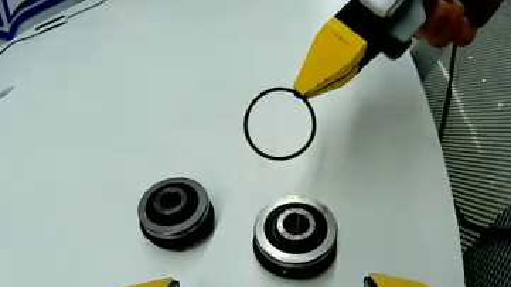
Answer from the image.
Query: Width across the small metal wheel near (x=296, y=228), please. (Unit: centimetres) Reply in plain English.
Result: The span of the small metal wheel near (x=296, y=228) from edge to edge is 4.0 centimetres.
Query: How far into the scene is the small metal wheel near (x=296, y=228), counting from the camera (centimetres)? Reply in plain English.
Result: The small metal wheel near (x=296, y=228) sits 14.5 centimetres from the camera.
